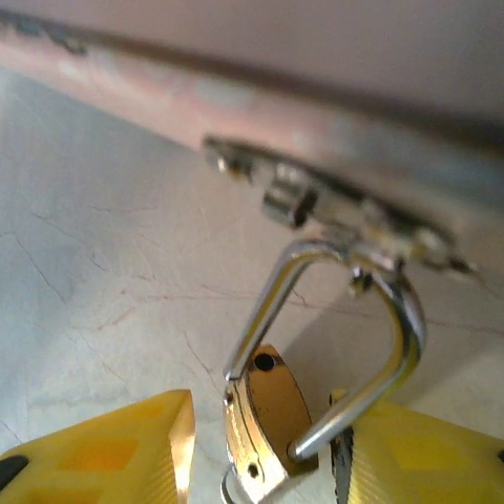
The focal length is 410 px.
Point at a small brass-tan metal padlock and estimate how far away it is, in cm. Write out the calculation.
Position in the image: (266, 415)
Opposite edges: (226, 433), (307, 410)
Size in the image = √((307 - 226)² + (433 - 410)²) = 84 px
Physical size ≈ 2.0 cm
Depth = focal length · physical size / size in the image = 410 · 2.0 / 84 = 9.8 cm
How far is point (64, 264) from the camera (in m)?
0.18
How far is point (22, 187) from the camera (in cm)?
21.0
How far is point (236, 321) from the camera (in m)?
0.13
